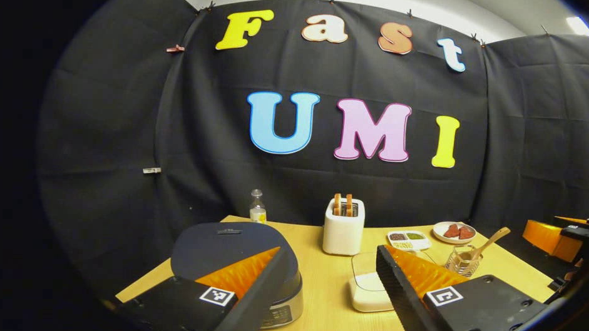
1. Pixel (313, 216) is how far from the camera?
90.2 cm.
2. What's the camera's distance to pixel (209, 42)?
86.6 cm.
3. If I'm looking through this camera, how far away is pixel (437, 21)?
69.6 cm.
